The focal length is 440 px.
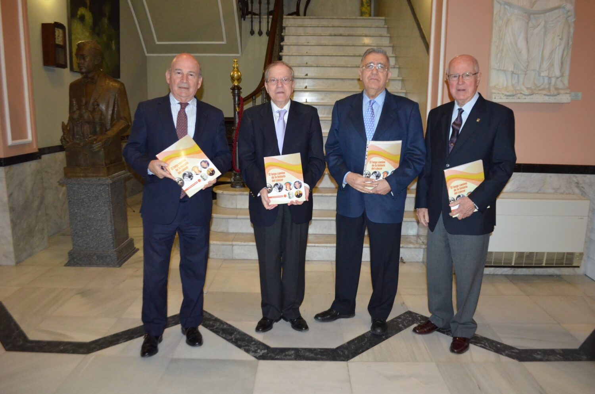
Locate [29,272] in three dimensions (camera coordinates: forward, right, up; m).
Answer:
(3.86, -2.36, -0.67)

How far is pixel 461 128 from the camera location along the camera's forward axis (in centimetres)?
248

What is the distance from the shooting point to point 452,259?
2680 millimetres

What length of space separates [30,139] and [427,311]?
3921 millimetres

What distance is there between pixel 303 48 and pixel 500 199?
166 inches

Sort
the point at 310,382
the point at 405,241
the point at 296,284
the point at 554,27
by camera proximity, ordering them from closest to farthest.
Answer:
the point at 310,382, the point at 296,284, the point at 554,27, the point at 405,241

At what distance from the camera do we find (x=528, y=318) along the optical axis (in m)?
3.10

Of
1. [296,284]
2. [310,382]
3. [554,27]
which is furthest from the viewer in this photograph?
[554,27]

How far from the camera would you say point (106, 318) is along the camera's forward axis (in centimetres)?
300

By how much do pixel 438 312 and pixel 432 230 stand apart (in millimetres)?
558

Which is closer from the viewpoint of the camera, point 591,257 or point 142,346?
point 142,346

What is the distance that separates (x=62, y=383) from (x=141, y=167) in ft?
3.91

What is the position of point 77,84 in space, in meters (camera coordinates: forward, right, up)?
(3.91, -1.97, 1.01)

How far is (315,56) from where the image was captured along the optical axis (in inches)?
260

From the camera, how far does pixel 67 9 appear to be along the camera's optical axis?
511 centimetres

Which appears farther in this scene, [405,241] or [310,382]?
[405,241]

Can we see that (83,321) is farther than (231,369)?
Yes

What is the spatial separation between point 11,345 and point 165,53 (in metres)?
6.13

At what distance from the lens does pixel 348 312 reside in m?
2.98

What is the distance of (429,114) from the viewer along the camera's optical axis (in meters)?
2.70

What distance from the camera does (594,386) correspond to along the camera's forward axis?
7.61ft

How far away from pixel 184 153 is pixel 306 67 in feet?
14.8

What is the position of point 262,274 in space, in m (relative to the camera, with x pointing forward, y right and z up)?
(2.76, -0.22, -0.49)
